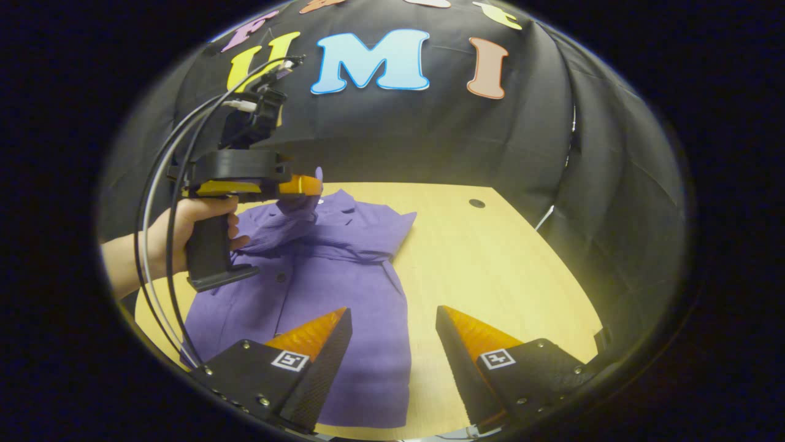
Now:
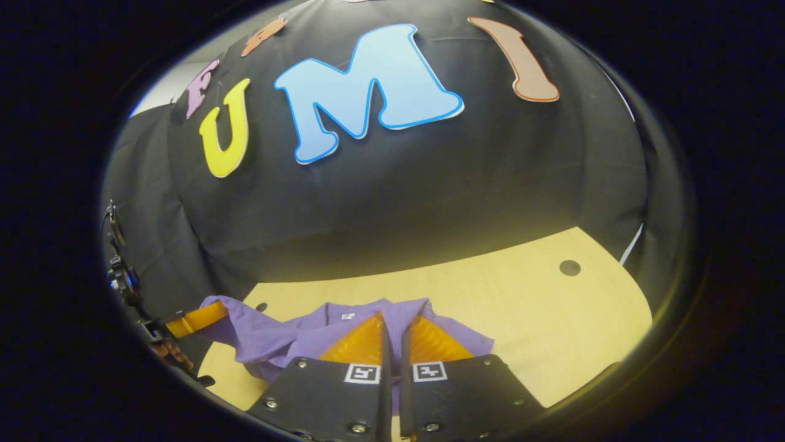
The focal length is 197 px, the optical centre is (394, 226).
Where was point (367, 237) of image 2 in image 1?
[337, 151]
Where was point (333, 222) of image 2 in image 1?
[318, 136]
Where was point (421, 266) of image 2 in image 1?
[367, 181]
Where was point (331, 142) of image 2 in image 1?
[340, 85]
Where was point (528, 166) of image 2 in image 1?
[459, 130]
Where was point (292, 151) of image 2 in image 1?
[310, 84]
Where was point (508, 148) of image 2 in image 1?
[448, 116]
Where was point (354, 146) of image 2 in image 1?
[354, 91]
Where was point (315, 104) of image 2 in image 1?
[340, 62]
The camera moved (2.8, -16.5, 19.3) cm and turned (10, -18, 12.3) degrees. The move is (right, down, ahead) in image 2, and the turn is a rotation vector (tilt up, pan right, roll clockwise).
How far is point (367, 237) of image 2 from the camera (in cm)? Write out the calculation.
Same point in image 1: (337, 151)
Lens distortion: too large to triangulate
Depth by eye ≈ 43.3 cm
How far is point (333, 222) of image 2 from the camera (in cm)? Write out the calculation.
Same point in image 1: (318, 136)
Lens distortion: too large to triangulate
Depth by eye ≈ 42.4 cm
